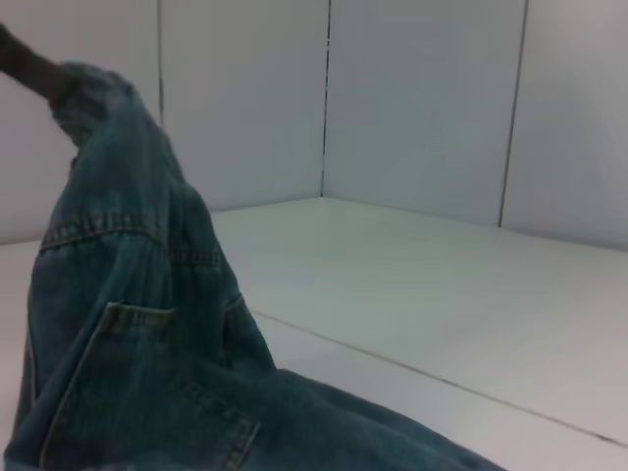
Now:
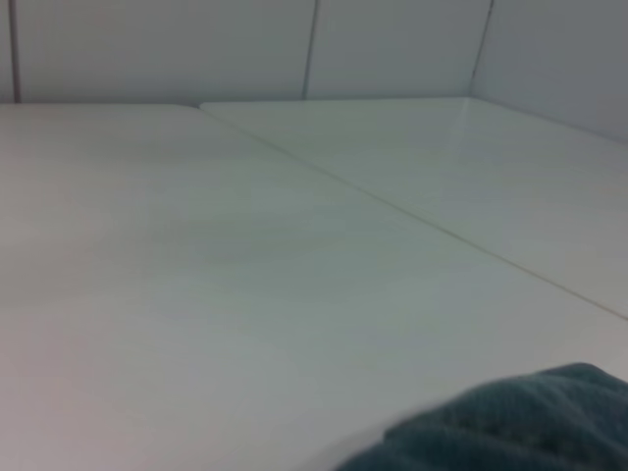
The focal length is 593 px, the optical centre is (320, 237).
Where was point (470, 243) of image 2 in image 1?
[292, 327]
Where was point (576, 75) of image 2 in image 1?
[405, 168]
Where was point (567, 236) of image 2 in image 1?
[380, 308]
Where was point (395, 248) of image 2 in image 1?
hidden
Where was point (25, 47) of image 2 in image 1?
out of view
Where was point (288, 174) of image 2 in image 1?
hidden
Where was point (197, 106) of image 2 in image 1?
hidden
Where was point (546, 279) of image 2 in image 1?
[350, 346]
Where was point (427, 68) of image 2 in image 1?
[280, 177]
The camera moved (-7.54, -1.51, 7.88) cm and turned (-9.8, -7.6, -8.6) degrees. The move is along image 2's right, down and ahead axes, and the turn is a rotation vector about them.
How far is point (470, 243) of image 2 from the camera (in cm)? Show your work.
Match in image 1: (292, 327)
Lens distortion: small
Corrected for the turn = (292, 327) rotated by (9.8, 7.6, 8.6) degrees = (365, 226)
Shift in x = 365 - 470 = -105 px
Pixels from centre = 365 - 320 = 45 px
Depth = (focal length · move right - pixels from centre · move ahead) / shift = (593 · (-7.54) - 45 · 7.88) / (-105) = (-4471.22 - 354.6) / (-105) = -4825.82 / (-105) = 46.0 cm
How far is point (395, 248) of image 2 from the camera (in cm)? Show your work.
Match in image 1: hidden, so can't triangulate
Depth by eye ≈ 43.3 cm
